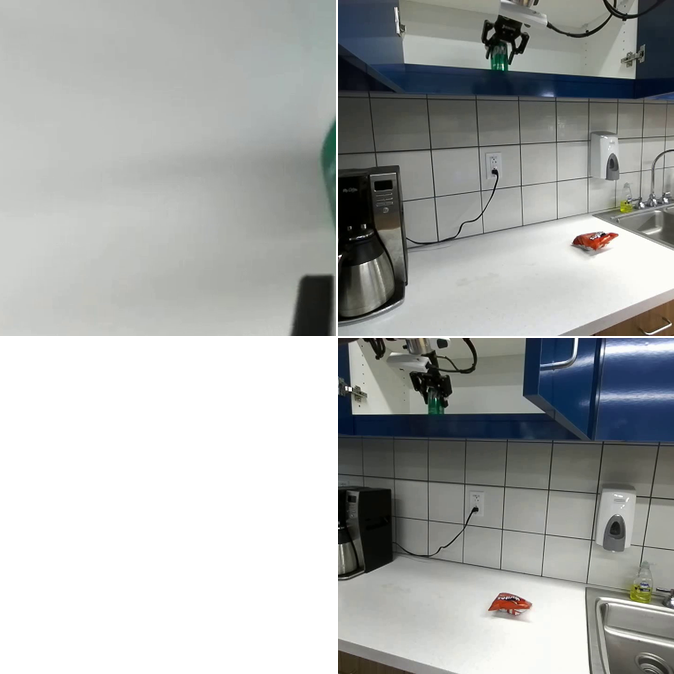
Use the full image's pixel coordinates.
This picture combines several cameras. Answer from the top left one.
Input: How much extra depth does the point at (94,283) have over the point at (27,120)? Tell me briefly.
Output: 5.7cm farther.
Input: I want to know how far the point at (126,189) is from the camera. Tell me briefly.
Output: That's 19.0cm.
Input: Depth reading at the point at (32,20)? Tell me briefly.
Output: Maybe 14.8cm.
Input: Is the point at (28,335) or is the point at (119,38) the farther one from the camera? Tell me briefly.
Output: The point at (28,335) is more distant.
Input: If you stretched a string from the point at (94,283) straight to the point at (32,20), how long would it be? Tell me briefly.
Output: approx 9.7cm
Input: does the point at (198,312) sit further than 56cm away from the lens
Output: No
